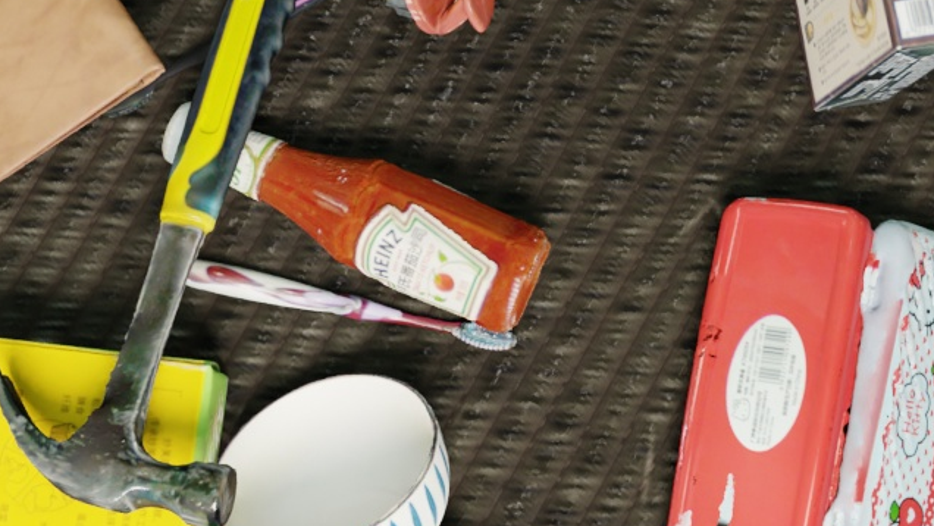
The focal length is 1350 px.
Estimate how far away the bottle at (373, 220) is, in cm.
69.5
